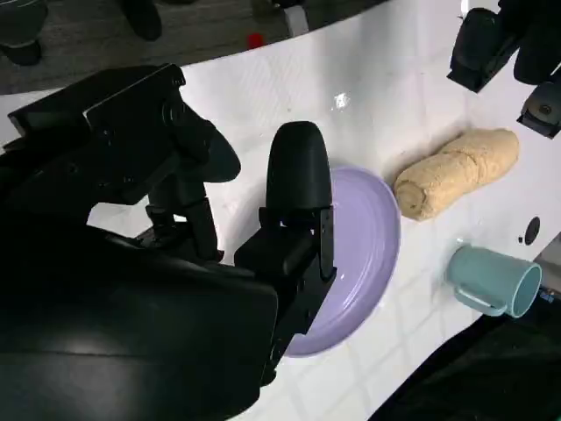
farther from lens, the plate at (364, 246) or the spot at (335, 89) ... The plate at (364, 246)
the towel at (456, 174) depth from viewpoint ... 38.0 centimeters
the spot at (266, 35) range from camera ... 102.9 centimeters
camera range to the spot at (403, 106) ... 38.9 centimeters
